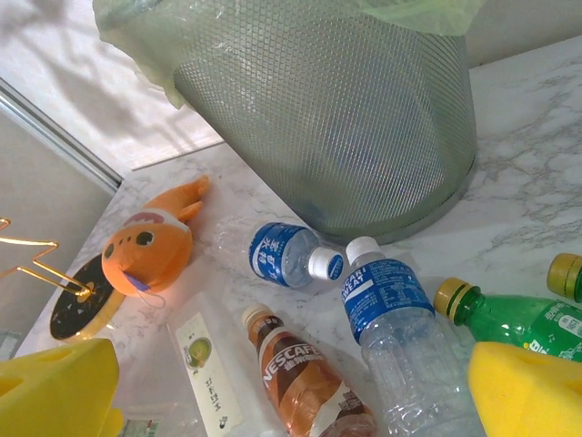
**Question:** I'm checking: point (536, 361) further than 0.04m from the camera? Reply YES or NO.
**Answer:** YES.

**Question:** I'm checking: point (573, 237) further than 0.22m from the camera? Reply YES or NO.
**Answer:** YES.

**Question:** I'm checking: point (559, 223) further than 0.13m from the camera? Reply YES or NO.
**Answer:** YES.

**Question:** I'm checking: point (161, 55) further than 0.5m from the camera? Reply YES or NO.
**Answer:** NO.

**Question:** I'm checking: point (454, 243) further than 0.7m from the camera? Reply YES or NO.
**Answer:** NO.

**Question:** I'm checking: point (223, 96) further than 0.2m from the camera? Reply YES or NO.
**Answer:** YES.

